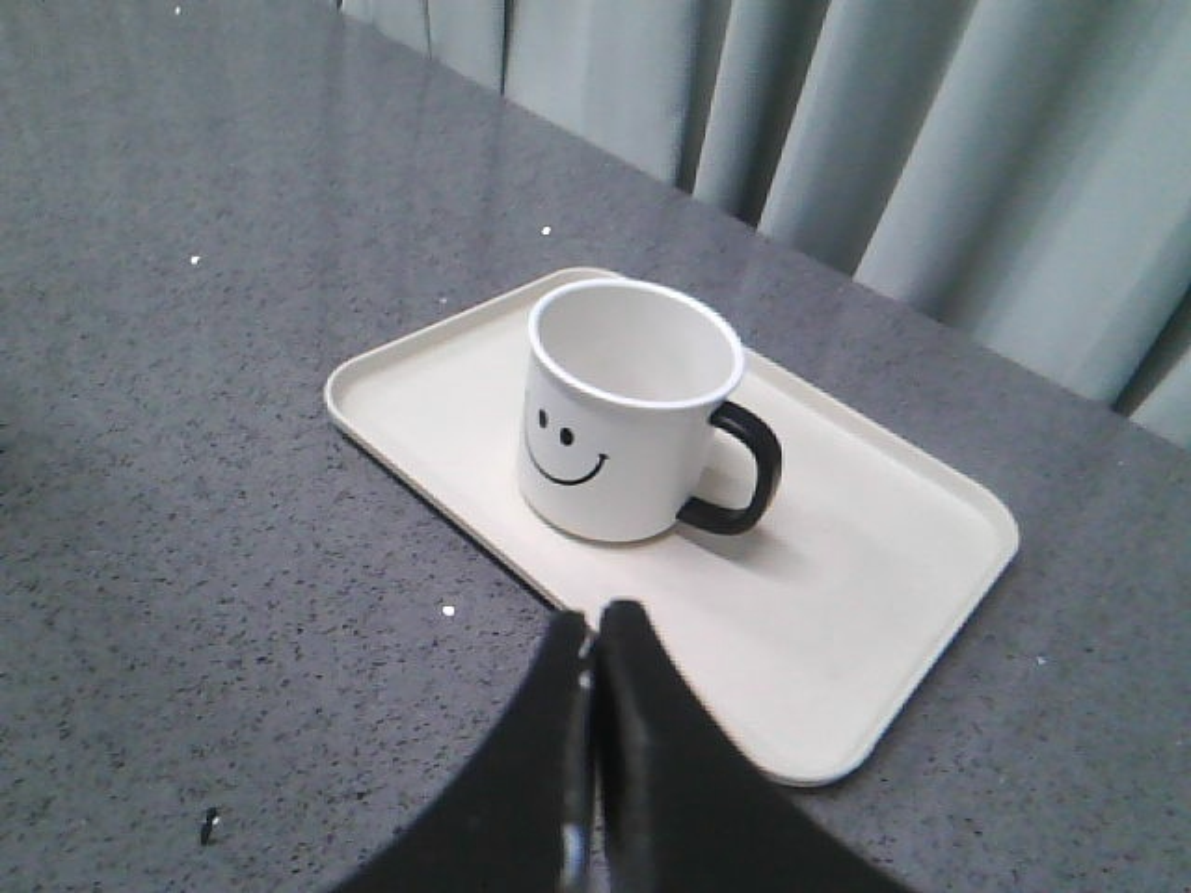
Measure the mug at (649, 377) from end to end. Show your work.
Physical size ~ 11.6 cm
Endpoints: (649, 283), (649, 536)
Apparent size = 536 - 283 = 253 px
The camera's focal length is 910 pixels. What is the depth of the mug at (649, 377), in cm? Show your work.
Depth = focal length * physical size / apparent size = 910 * 11.6 / 253 = 41.7 cm
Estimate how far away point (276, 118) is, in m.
0.697
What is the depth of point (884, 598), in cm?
41.8
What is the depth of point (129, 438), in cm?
42.2
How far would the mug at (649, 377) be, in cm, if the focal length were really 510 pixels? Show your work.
Depth = focal length * physical size / apparent size = 510 * 11.6 / 253 = 23.4 cm
